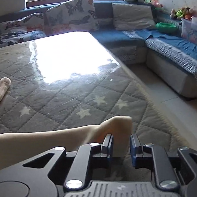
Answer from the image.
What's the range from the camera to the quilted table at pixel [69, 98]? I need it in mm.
Somewhere near 271 mm.

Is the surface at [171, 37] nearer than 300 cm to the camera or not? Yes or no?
Yes

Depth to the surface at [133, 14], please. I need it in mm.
Roughly 1910 mm.

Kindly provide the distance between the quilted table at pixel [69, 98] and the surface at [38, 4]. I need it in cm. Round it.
Looks like 232 cm.

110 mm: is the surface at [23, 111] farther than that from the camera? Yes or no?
Yes

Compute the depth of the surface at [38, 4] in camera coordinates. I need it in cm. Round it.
That's 194 cm.

